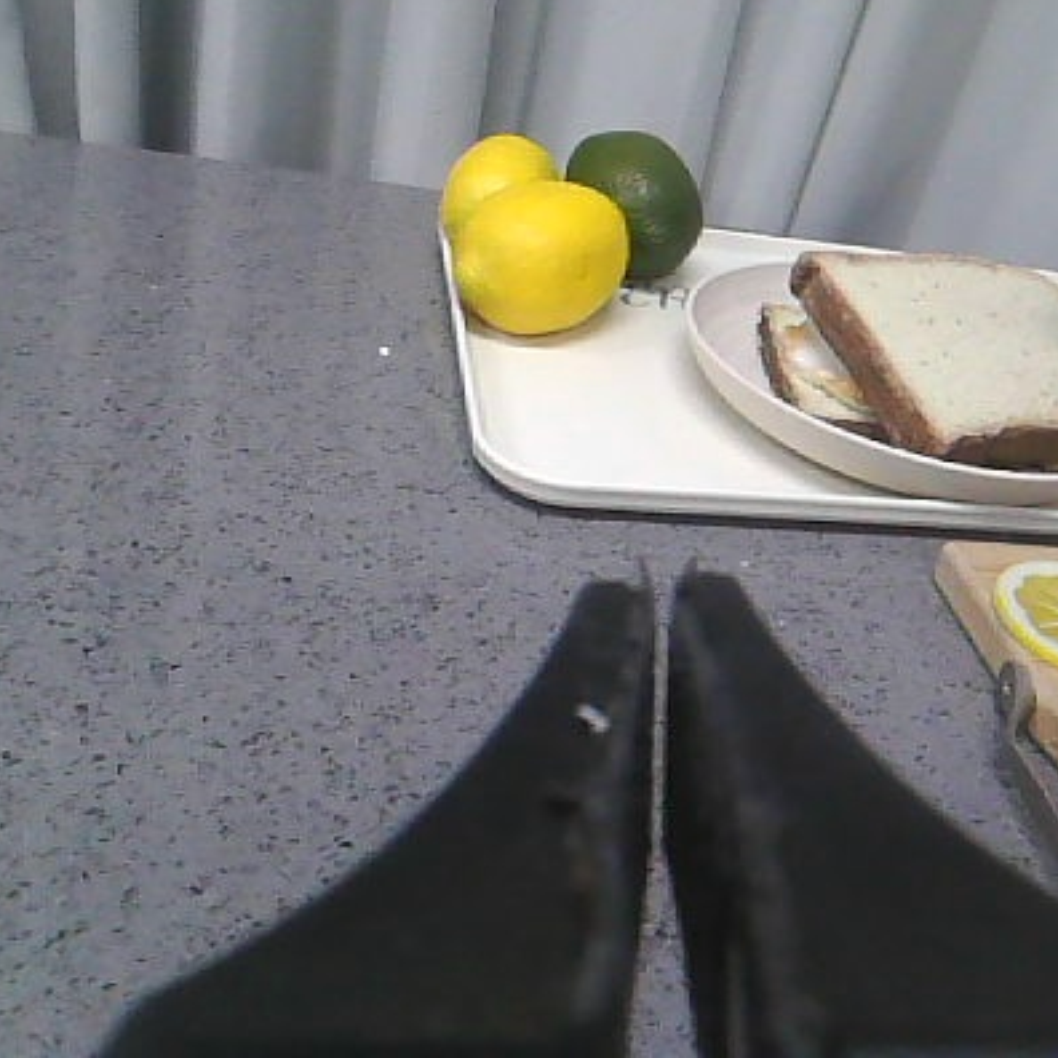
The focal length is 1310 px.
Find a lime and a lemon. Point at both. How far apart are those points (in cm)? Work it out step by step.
Lime: pixel (634, 169), depth ≈ 61.0 cm
Lemon: pixel (543, 244), depth ≈ 53.2 cm
Gap across the image ≈ 5.5 cm
Depth gap = 61.0 - 53.2 = 7.8 cm
Distance = sqrt(gap across the image^2 + depth gap^2) = sqrt(5.5^2 + 7.8^2) = 9.5 cm
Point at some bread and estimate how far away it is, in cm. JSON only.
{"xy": [979, 362], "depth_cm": 51.4}
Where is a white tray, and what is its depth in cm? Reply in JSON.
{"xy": [597, 415], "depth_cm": 51.0}
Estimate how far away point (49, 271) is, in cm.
53.0
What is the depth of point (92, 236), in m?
0.566
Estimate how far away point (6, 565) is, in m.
0.364
